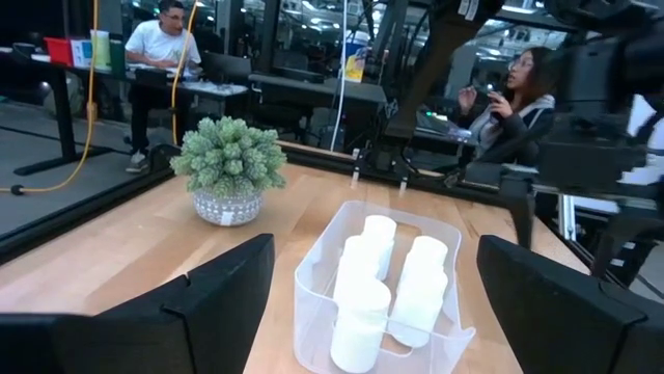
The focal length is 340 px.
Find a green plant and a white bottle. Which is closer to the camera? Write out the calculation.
Green plant: pixel (231, 159), depth: about 41.3 cm
White bottle: pixel (360, 323), depth: about 25.0 cm
Comparison: 25.0 < 41.3
Closer to the camera: white bottle
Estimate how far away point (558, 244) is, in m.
0.602
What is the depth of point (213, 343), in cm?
7.1
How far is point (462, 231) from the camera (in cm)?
58.7
